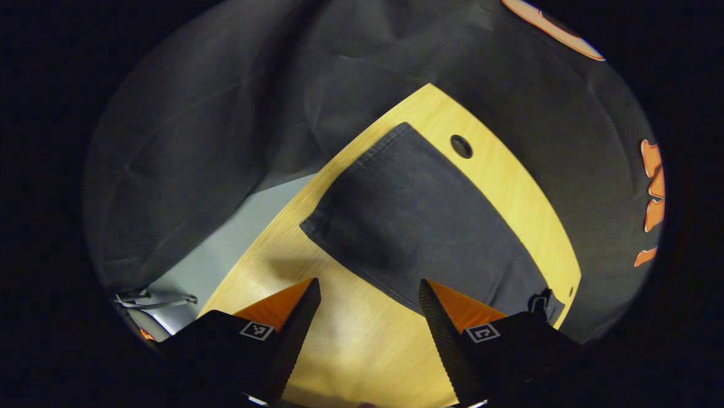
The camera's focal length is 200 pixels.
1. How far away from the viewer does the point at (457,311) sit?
9.0 cm.
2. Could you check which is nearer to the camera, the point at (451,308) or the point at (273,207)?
The point at (451,308).
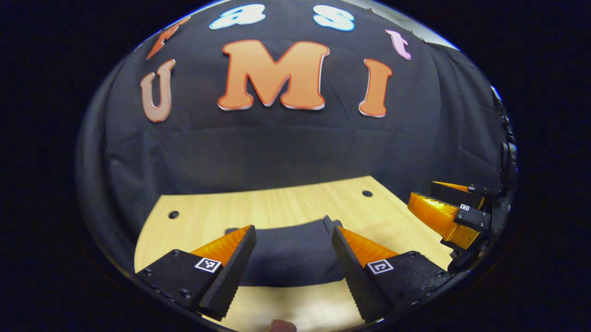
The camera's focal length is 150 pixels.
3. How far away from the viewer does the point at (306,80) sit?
38.8 cm.
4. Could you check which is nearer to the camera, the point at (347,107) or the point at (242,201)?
The point at (347,107).
